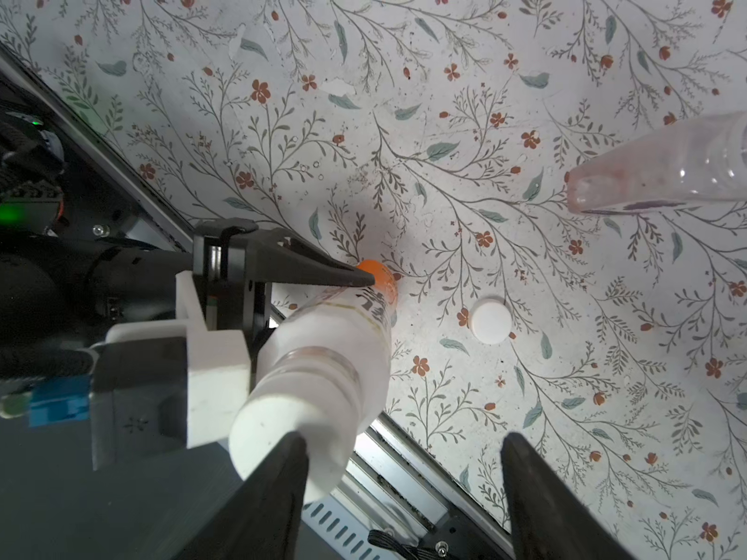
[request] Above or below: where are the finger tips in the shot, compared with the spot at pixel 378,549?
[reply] Above
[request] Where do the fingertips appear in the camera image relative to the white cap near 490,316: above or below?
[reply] Below
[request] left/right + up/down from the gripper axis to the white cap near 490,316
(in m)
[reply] 0.079 metres right, then 0.077 metres down
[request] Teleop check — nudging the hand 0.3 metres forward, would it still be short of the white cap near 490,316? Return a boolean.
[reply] False
